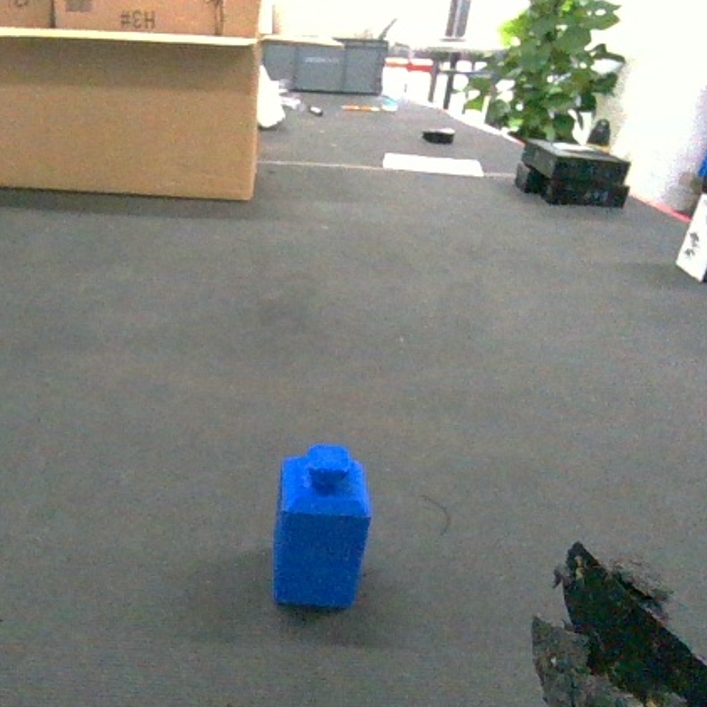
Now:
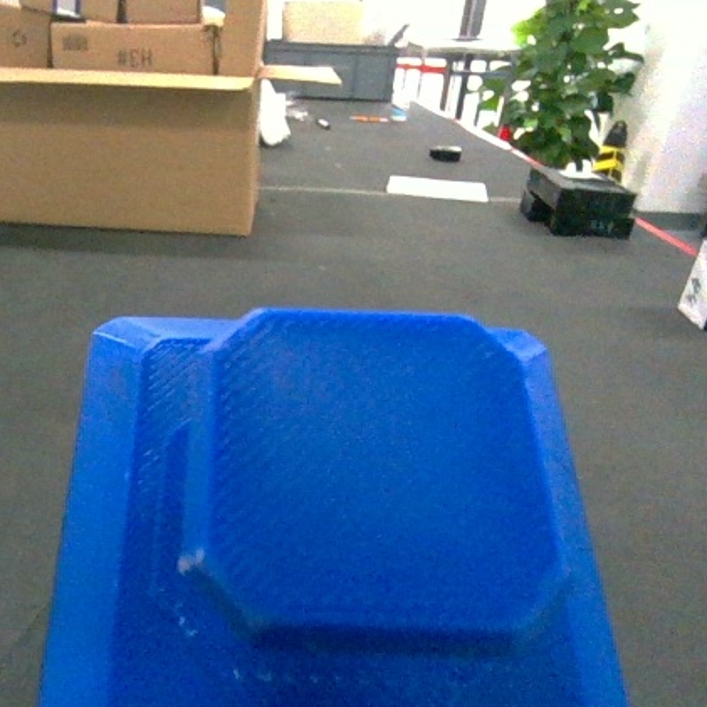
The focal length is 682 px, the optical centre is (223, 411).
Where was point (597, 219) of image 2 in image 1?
[592, 187]
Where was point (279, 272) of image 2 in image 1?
[283, 231]
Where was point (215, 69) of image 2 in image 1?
[218, 31]
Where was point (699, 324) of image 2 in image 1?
[698, 277]
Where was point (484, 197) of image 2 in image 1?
[479, 172]
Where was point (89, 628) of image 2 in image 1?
moved
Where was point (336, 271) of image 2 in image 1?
[339, 230]
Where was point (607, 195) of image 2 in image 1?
[601, 164]
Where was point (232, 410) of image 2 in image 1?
moved
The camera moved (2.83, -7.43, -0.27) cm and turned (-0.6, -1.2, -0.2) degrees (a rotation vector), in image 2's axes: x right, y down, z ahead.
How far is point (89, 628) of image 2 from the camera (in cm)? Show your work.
Match in image 1: it moved, so can't triangulate
Depth ≈ 6.7 cm
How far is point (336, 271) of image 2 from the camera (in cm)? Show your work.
Match in image 1: (339, 230)
Lens distortion: small
With the camera's turn undone = (339, 230) rotated by (0.6, 1.2, 0.2) degrees = (355, 222)
Disparity in y = 222 - 271 = -49 px
Pixels from centre = 222 - 411 = -189 px
Depth = (focal length · move down - pixels from centre · move ahead) / disparity = (682 · (-7.43) - (-189) · (-0.27)) / (-49) = (-5067.26 - 51.03) / (-49) = -5118.29 / (-49) = 104.5 cm
